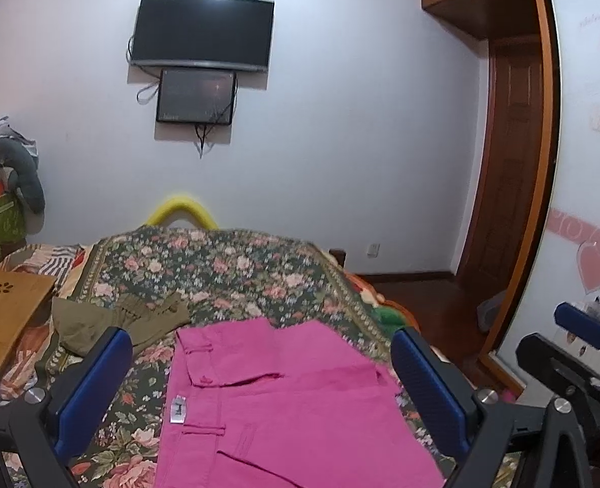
In this image, the depth of point 72,257 is roughly 0.92 m.
The TV seen at 205,35 sits deeper in the scene than the floral bedspread seen at 210,270, by 0.41 m.
In camera coordinates, the pink pants seen at 286,422 has a depth of 0.33 m.
Taking depth into account, the floral bedspread seen at 210,270 and the TV seen at 205,35 are 1.25 m apart.
Relative to the camera, point 243,206 sits at a depth of 1.76 m.
From where the picture was taken, point 268,96 is about 1.58 m away.
Seen from the camera, point 497,340 lies at a depth of 1.29 m.
Between point 420,234 and point 190,78, the one that lies farther from the camera is point 420,234.
